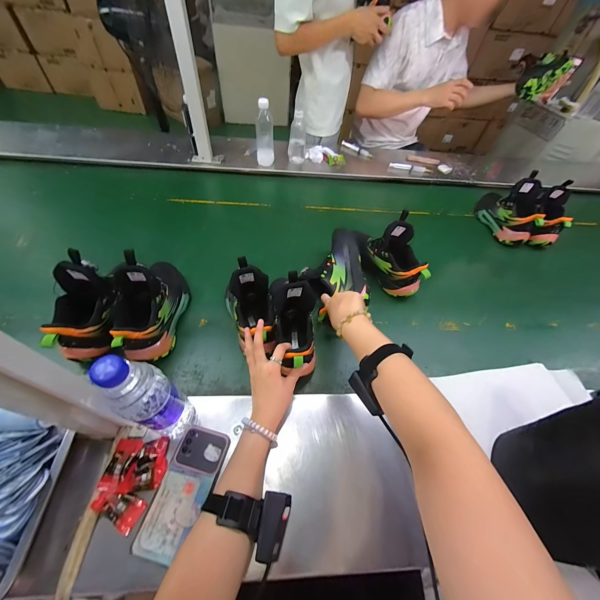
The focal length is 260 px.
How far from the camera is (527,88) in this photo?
3.242ft

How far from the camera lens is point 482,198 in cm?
94.7

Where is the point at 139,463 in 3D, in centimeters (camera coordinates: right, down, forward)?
(-24.2, 24.7, 39.6)

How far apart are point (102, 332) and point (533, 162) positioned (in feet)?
5.994

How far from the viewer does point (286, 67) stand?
2.235 m

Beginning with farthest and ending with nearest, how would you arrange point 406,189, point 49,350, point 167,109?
point 167,109 → point 406,189 → point 49,350

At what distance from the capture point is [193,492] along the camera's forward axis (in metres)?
0.380

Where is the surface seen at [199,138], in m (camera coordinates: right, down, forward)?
(-0.333, -0.535, 0.868)

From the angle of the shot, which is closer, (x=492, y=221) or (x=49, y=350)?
(x=49, y=350)

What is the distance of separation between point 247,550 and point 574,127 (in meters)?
1.844

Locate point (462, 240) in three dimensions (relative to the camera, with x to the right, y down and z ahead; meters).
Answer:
(0.504, -0.186, 0.814)

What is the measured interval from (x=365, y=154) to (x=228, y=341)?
930mm

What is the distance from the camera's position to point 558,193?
0.770 meters

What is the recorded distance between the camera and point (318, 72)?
0.905 meters

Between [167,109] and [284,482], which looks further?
[167,109]

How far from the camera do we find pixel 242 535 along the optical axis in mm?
327

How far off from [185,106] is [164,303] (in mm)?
669

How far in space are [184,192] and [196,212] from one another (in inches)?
3.15

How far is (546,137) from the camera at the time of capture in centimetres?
120.2

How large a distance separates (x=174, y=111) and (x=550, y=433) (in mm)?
1608

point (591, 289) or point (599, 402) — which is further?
point (591, 289)

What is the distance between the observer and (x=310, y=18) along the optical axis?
2.538 ft

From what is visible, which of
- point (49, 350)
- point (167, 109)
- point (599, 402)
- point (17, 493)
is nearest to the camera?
point (599, 402)
